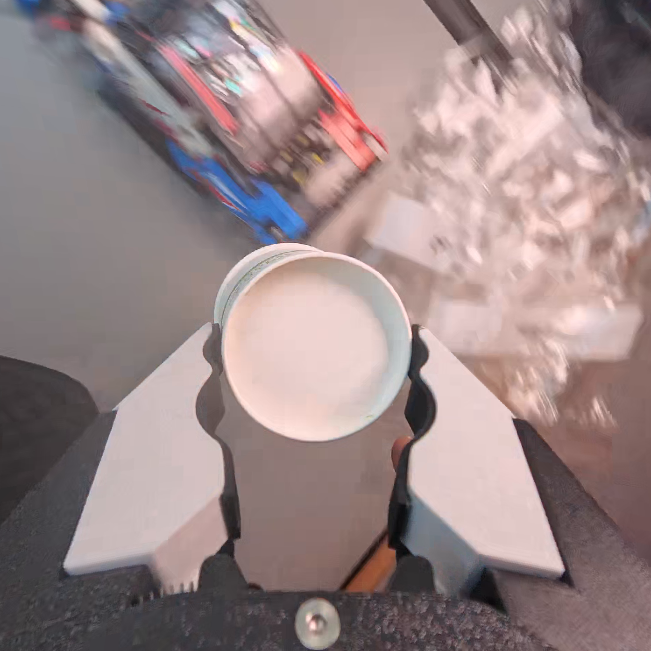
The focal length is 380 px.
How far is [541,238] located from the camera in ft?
0.983

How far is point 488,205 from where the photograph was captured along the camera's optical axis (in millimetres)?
294

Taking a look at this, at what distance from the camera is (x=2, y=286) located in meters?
0.281

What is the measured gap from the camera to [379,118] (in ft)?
1.112

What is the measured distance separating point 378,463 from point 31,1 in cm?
44.0

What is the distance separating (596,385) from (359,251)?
237mm

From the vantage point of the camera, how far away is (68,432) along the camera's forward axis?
280 mm

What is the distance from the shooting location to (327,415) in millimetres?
128

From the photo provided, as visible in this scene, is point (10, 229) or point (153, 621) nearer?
point (153, 621)

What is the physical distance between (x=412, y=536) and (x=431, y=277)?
10.41 inches

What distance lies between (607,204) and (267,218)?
26.1 centimetres

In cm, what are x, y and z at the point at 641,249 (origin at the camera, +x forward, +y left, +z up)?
(29.4, -23.9, 5.5)

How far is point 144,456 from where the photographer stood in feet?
0.249

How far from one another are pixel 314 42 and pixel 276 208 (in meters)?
0.150

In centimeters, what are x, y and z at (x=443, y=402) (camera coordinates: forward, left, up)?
(9.3, -3.0, -2.0)

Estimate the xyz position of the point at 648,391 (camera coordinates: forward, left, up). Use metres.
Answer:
(0.397, -0.341, -0.071)

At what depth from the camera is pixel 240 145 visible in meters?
0.253

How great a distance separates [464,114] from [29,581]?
0.383m

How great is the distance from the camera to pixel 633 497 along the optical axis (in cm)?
40.5

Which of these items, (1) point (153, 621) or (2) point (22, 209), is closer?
(1) point (153, 621)
